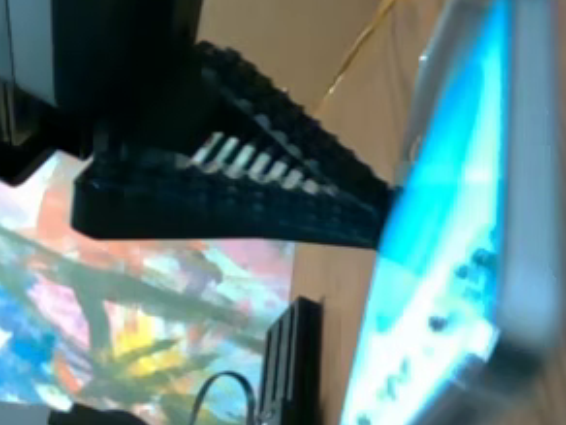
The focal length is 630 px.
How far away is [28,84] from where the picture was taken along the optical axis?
120mm

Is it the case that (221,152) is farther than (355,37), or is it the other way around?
(355,37)

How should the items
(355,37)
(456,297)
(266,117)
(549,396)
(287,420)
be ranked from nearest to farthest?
(456,297), (266,117), (549,396), (287,420), (355,37)

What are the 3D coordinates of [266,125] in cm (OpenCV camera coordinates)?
(-0.4, -2.3, 16.7)

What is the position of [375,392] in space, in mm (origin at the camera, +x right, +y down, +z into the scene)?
(14, 28, 96)

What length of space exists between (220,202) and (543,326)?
95 mm

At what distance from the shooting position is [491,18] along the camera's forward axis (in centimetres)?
10.5

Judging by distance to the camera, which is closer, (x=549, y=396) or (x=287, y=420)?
(x=549, y=396)

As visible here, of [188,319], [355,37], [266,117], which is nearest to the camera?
[266,117]

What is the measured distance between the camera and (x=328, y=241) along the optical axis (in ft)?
0.51

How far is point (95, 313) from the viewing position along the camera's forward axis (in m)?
1.16

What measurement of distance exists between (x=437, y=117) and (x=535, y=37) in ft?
0.13

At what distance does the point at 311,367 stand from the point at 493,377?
0.43 m

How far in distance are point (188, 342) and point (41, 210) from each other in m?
0.37

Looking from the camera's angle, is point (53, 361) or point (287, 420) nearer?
point (287, 420)

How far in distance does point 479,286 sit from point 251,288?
101.9cm

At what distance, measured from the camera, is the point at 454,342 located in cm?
7.1

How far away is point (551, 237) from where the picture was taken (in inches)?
2.77

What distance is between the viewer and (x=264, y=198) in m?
0.15

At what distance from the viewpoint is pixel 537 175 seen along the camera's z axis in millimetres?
75

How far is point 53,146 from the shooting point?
0.514 ft

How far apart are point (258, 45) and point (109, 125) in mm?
651

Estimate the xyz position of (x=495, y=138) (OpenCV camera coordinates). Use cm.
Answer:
(2.8, -1.0, 8.0)
